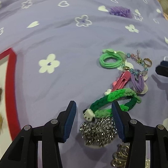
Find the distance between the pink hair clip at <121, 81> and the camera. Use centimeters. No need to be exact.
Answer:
I'd estimate 15 cm.
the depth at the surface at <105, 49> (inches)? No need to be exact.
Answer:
I'd say 7 in.
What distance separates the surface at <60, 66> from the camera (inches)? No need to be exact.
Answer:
Around 7 in.
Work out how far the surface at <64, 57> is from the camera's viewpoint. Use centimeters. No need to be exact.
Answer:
I'd say 17 cm.
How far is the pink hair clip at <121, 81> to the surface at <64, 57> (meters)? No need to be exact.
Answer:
Looks like 0.11 m.
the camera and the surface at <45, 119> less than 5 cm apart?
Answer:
nope
